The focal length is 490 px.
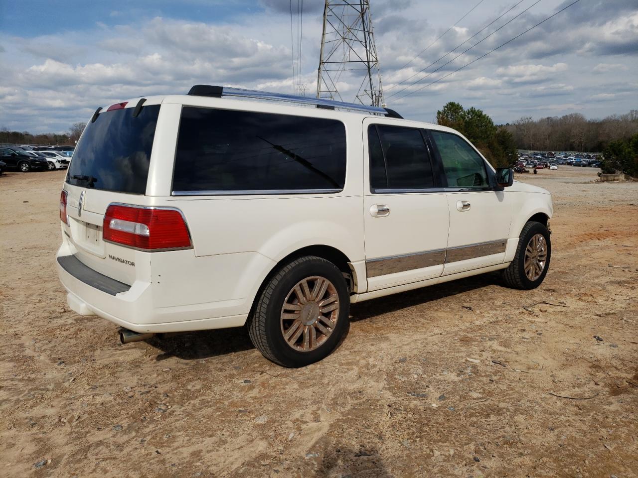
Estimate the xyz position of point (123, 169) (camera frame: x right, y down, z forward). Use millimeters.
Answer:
(-1334, -479, 3322)

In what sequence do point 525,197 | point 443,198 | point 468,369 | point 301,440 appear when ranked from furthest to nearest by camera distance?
1. point 525,197
2. point 443,198
3. point 468,369
4. point 301,440

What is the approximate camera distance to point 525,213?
18.8ft

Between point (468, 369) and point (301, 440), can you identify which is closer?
point (301, 440)

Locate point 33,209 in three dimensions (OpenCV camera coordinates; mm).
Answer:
(-8943, -912, 15203)

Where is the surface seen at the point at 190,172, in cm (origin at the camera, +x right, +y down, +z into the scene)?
(-85, -44, 321)

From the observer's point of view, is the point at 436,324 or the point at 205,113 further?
the point at 436,324

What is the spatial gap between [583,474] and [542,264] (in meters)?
3.88

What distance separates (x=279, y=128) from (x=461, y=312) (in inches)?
114

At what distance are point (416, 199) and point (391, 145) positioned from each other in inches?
21.8

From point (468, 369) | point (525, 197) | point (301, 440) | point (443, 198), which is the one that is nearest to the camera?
point (301, 440)

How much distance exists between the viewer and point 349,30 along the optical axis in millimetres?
30594

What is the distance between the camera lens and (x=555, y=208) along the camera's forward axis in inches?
609

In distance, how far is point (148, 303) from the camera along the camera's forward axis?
3113mm

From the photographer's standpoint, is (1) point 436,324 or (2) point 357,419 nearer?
(2) point 357,419

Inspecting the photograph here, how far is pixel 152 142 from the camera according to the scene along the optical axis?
3.17 meters

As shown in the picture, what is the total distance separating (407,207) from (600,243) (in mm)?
6459

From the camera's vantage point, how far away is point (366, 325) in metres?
4.85

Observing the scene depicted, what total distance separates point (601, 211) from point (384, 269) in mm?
12772

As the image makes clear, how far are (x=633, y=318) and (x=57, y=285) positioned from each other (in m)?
6.70

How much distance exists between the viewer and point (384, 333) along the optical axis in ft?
15.1

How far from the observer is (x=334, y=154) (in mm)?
4020

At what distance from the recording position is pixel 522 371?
12.4ft
